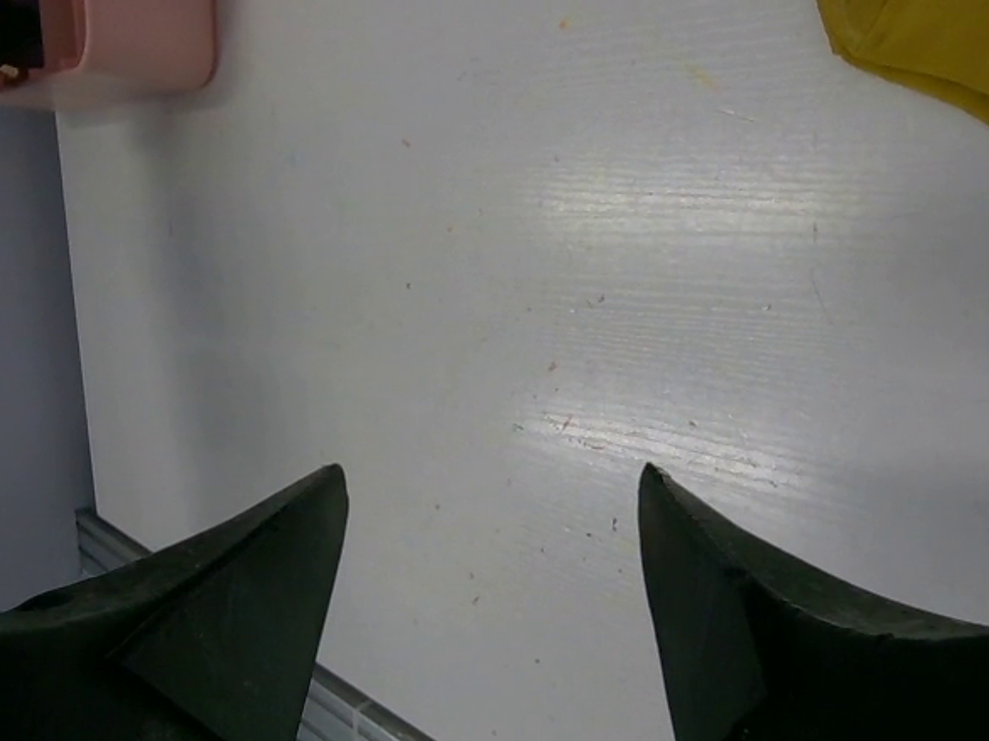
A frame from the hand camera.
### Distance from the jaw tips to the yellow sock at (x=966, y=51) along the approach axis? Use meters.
0.125 meters

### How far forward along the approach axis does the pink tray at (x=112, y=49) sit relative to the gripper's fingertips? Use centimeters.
34.0 centimeters

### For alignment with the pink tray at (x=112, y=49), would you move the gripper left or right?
left

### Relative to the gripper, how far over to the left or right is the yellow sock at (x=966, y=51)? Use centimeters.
13.9 centimeters to the right

